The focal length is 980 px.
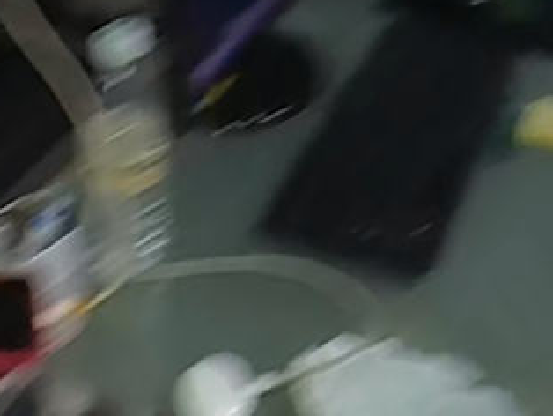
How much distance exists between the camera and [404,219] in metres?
1.002

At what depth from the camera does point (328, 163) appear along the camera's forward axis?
104.2 centimetres

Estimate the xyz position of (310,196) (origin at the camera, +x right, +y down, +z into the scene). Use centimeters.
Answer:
(3.6, -1.2, 103.3)

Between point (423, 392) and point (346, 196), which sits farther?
point (346, 196)

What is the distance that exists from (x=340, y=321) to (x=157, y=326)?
0.560 feet

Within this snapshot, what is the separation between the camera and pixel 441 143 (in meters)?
1.023

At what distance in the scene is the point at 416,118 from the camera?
1.034m

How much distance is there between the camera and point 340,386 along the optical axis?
73.7cm

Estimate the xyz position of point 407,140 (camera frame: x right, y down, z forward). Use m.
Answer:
(0.138, -0.072, 1.035)

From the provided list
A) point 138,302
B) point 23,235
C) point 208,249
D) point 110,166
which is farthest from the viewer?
point 208,249

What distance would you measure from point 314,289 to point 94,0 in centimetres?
99.2

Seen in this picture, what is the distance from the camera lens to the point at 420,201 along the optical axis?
1.028 metres

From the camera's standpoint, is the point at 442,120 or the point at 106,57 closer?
the point at 106,57

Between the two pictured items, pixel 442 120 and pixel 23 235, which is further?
pixel 442 120

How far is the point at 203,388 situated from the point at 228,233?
29.6cm

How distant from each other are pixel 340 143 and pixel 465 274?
0.203 meters

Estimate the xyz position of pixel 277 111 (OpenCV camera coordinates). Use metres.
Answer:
(0.001, -0.107, 1.092)

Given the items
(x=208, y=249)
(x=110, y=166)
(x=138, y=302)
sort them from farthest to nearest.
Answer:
(x=208, y=249), (x=138, y=302), (x=110, y=166)

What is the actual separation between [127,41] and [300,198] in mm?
349

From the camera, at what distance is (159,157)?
821 millimetres

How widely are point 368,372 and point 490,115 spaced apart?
379 mm

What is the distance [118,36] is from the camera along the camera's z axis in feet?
2.407

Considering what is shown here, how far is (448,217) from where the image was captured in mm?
1034
